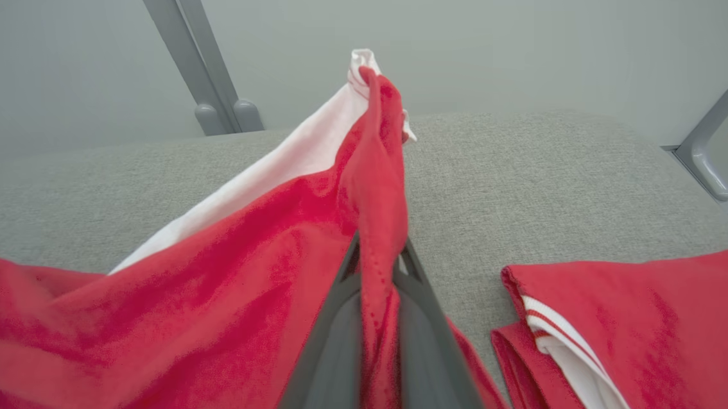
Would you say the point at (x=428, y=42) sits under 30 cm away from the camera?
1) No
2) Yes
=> 1) No
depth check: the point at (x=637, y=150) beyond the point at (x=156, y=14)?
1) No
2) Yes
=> 1) No
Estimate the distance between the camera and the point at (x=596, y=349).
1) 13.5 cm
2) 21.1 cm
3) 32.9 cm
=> 1) 13.5 cm
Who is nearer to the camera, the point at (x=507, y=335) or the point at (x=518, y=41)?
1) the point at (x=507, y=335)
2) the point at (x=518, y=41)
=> 1) the point at (x=507, y=335)
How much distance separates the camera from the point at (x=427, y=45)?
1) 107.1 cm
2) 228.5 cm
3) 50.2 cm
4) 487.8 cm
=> 3) 50.2 cm
